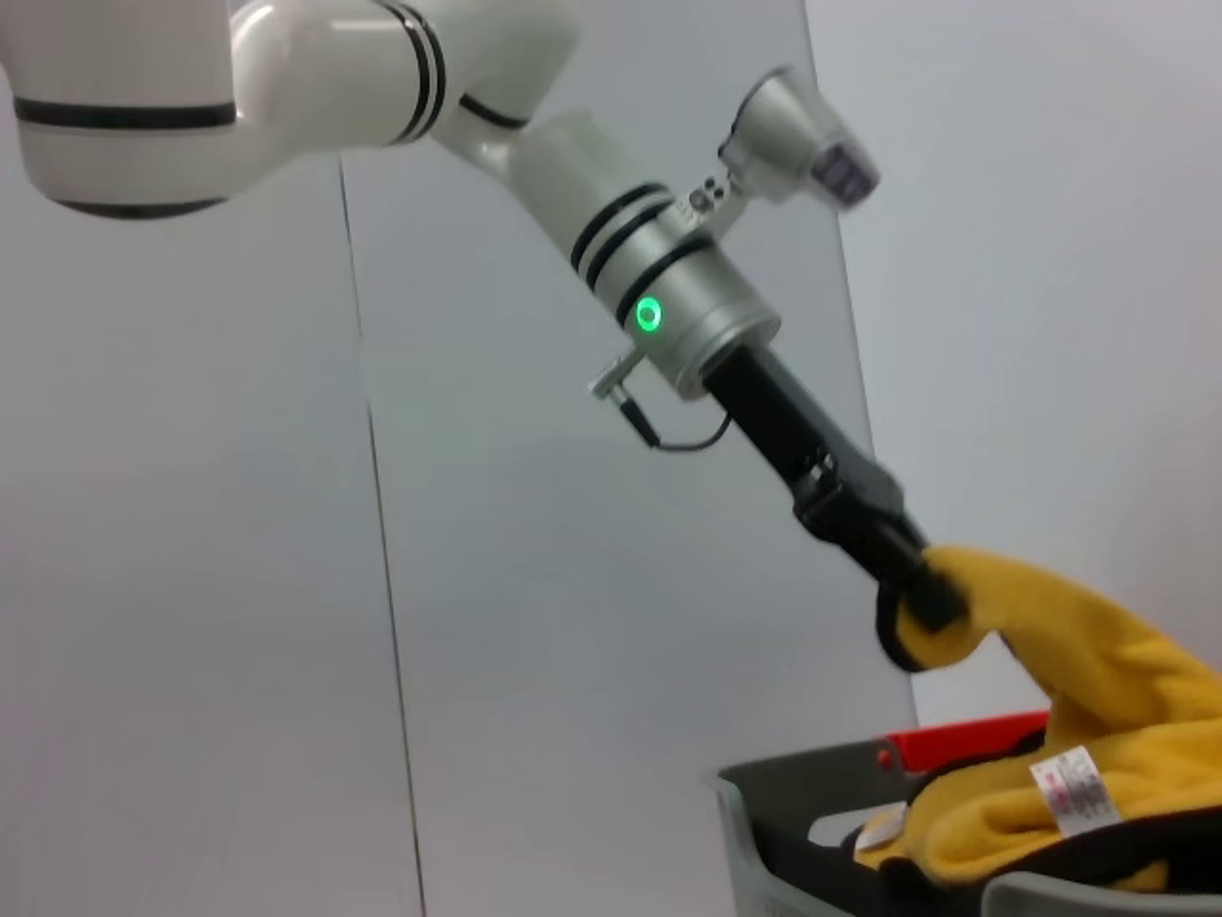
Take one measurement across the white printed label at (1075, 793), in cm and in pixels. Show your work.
Physical size ≈ 2.4 cm
Edge pixels: (1048, 807), (1103, 780)
Apparent size = √((1103 − 1048)² + (807 − 780)²) = 61 px
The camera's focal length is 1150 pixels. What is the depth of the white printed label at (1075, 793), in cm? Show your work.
Distance = focal length × physical size / apparent size = 1150 × 2.4 / 61 = 45.2 cm
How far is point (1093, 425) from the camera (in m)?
0.701
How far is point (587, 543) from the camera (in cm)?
84.9
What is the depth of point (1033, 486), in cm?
75.6
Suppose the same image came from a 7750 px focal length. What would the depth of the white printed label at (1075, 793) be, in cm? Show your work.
Distance = focal length × physical size / apparent size = 7750 × 2.4 / 61 = 304.9 cm
